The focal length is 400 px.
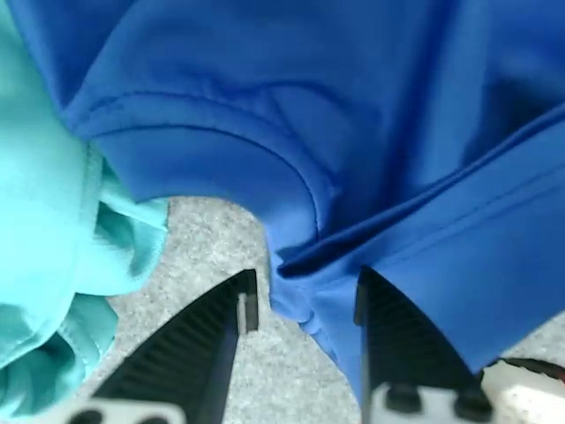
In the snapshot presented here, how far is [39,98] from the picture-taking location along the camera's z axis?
9.5 centimetres

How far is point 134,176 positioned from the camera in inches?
4.21

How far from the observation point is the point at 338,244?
0.135 m

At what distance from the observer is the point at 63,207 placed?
10.3cm

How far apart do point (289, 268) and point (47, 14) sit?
0.318ft

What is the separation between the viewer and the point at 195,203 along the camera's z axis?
13.9cm

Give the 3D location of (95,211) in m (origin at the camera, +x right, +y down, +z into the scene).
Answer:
(-0.051, -0.001, 0.110)

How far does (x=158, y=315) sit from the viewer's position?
6.34 inches

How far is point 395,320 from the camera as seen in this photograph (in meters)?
0.102

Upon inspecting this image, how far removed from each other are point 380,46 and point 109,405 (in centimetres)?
11.1

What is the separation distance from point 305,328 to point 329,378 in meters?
0.039

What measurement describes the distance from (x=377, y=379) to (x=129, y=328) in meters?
0.115

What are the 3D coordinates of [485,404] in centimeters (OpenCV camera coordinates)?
(3.9, 3.6, 7.6)

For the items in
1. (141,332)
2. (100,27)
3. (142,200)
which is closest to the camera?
(100,27)

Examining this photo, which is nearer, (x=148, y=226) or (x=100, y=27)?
(x=100, y=27)

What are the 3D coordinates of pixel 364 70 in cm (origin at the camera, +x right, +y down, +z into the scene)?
(2.4, -4.2, 11.7)

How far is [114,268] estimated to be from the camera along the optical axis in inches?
4.91

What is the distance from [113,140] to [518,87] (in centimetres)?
11.8

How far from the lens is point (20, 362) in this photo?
0.421 ft

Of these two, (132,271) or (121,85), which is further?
(132,271)

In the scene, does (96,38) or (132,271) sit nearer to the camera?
(96,38)

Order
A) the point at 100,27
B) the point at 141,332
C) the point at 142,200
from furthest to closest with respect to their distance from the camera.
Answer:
the point at 141,332 → the point at 142,200 → the point at 100,27
